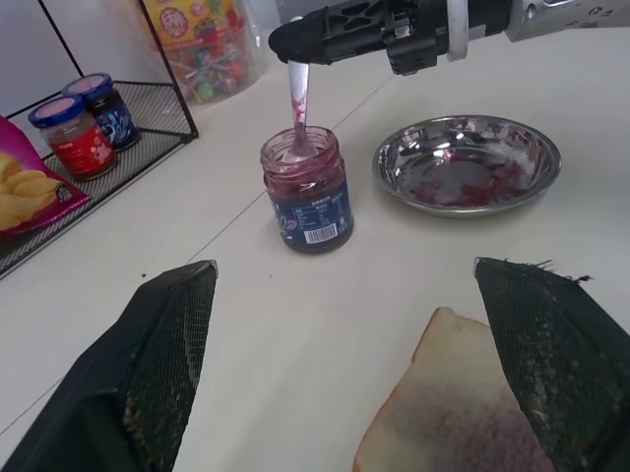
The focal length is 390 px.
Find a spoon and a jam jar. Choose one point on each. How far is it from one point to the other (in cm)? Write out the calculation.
Spoon: pixel (302, 149), depth ≈ 25.9 cm
Jam jar: pixel (307, 191), depth ≈ 26.1 cm
Difference in the image plane ≈ 2.7 cm
Depth difference = 26.1 − 25.9 = 0.2 cm
Distance = √(difference in the image plane² + depth difference²) = √(2.7² + 0.2²) = 2.7 cm
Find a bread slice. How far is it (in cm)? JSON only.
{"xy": [451, 418], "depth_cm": 18.5}
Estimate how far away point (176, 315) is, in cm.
7.4
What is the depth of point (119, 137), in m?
0.505
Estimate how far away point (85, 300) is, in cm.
31.5
